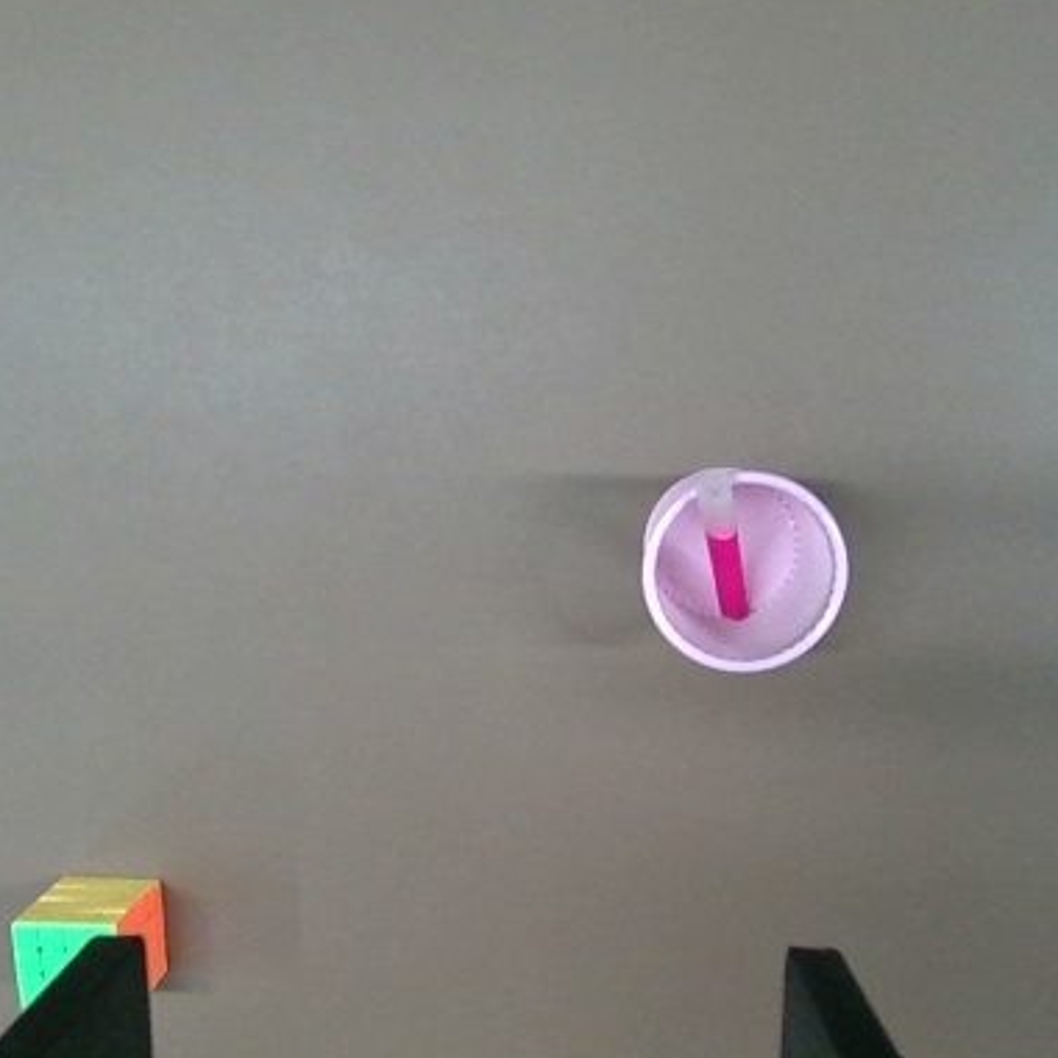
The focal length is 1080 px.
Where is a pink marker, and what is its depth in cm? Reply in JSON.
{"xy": [714, 485], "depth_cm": 46.4}
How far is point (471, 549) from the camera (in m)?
0.582
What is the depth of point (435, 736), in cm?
60.3
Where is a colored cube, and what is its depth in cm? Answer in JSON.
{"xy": [84, 909], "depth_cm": 59.3}
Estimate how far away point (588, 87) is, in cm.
53.6
